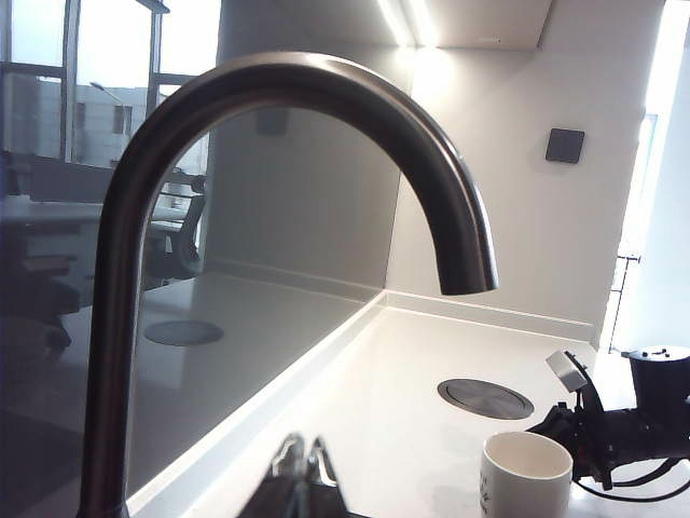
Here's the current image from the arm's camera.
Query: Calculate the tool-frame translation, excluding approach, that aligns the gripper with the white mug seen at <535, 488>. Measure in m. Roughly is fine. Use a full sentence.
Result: The in-plane displacement from the gripper axis to the white mug seen at <535, 488> amounts to 0.18 meters to the right and 0.34 meters down.
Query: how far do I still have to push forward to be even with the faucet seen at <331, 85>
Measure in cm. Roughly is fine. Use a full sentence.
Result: The forward distance from the fingertips along the tool axis to the faucet seen at <331, 85> is 15 centimeters.
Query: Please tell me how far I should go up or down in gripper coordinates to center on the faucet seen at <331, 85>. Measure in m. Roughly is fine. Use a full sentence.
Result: For the arm to point straight at the faucet seen at <331, 85>, its up/down shift in gripper coordinates is 0.04 meters up.
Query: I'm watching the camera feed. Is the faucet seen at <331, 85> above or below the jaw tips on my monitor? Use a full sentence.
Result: The faucet seen at <331, 85> appears above the jaw tips in the picture.
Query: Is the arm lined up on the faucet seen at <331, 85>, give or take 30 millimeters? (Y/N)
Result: N
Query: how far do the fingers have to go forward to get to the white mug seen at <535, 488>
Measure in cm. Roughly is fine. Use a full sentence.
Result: Ignoring sideways offset, the white mug seen at <535, 488> is ahead of the fingertips along the gripper's pointing direction by 24 centimeters.
